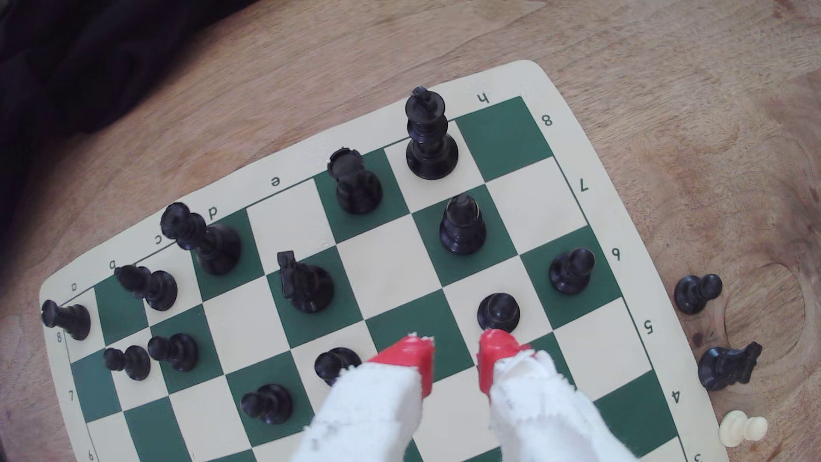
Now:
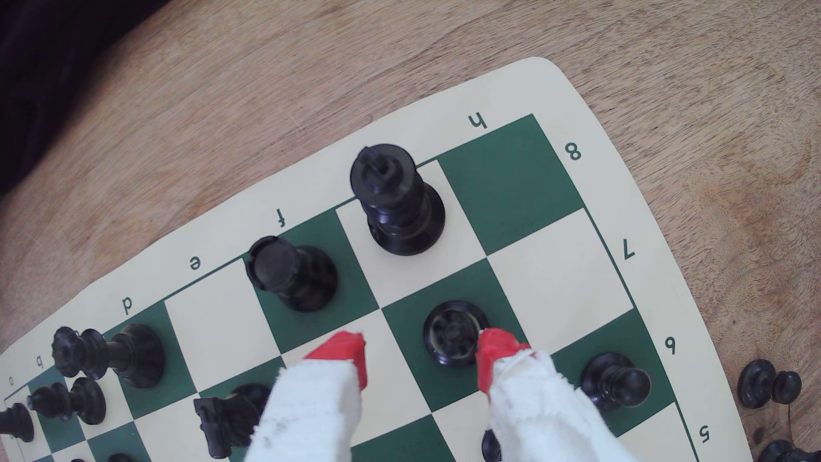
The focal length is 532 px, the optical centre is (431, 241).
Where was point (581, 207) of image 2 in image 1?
[551, 155]
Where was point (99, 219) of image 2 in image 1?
[193, 151]
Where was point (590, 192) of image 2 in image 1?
[557, 147]
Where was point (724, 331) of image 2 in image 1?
[659, 251]
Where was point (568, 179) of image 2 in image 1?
[542, 137]
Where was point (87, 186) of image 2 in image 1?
[182, 128]
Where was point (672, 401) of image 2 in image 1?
[619, 296]
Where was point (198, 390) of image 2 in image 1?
[266, 273]
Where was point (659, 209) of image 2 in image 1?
[607, 162]
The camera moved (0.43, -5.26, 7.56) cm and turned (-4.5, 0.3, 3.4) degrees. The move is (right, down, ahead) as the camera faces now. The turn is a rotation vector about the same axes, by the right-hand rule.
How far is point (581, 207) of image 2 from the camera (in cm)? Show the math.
Same point in image 1: (551, 155)
Lens distortion: small
Corrected for the turn = (551, 155) rotated by (4.5, -0.3, -3.4) degrees = (543, 105)
Disparity in y = 105 - 207 = -102 px
Pixels from centre = 105 - 241 = -136 px
Depth = (focal length * move down - pixels from centre * move ahead) / disparity = (532 * (-5.26) - (-136) * 7.56) / (-102) = (-2798.32 - (-1028.16)) / (-102) = -1770.16 / (-102) = 17.4 cm
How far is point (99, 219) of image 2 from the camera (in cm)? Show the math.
Same point in image 1: (193, 151)
Lens distortion: too large to triangulate
Estimated depth ~ 18.2 cm
